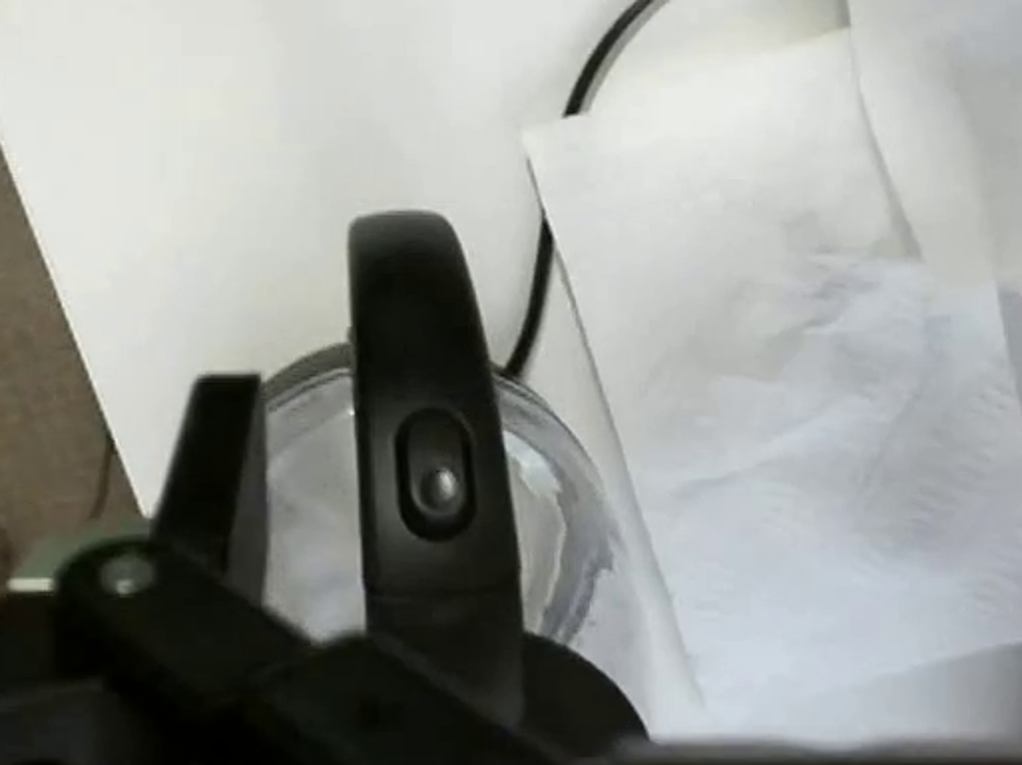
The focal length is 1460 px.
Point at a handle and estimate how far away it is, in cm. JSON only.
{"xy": [429, 429], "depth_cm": 37.1}
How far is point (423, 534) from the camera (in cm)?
36.2
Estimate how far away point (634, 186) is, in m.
0.538
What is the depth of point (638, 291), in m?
0.548
